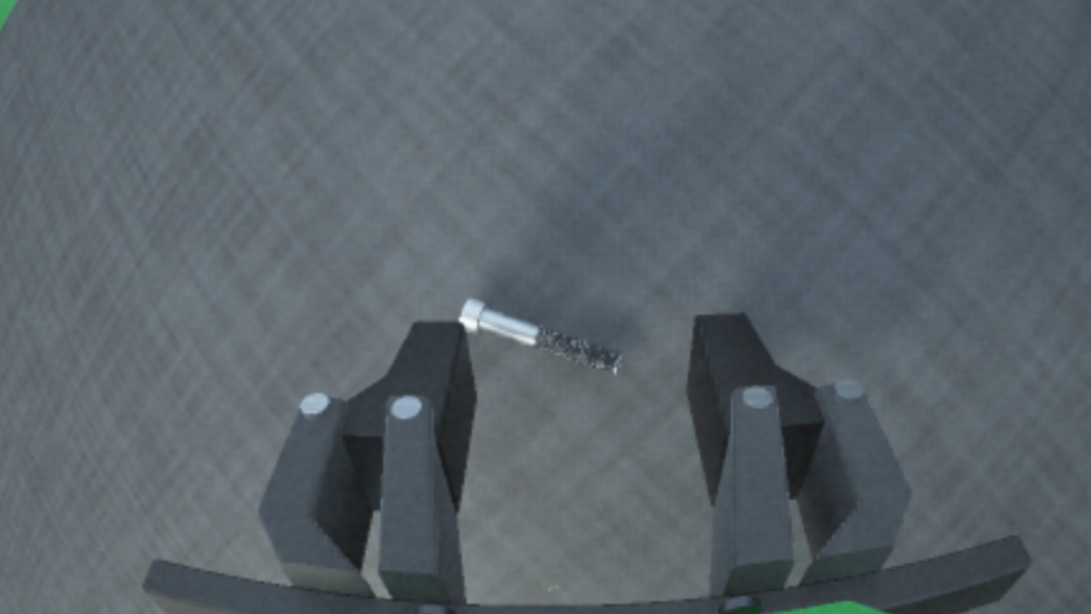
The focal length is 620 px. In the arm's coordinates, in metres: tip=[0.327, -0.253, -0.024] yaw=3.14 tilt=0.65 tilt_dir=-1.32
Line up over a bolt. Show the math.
Bolt: pixel (536, 336)
Going straight down, the gripper lands at: (589, 355)
Gap right in the picture ≈ -0.011 m
Gap up in the picture ≈ 0.004 m
Picture right, in the arm's axes = (cos(yaw), sin(yaw)) = (cos(3.14), sin(3.14)) = (-1.000, 0.002)
Picture up, in the arm's axes = (-sin(yaw), cos(yaw)) = (-0.002, -1.000)
Move = gap right × picture right + gap up × picture up = -0.011 × (-1.000, 0.002) + 0.004 × (-0.002, -1.000) = (0.011, -0.004) m
Target = tip + move = (0.327, -0.253) + (0.011, -0.004) = (0.338, -0.257) m
Distance to move = √(0.011² + (-0.004)²) = 0.012 m
Lined up before moving (within 0.02 m)? 0.012 < 0.02, so yes
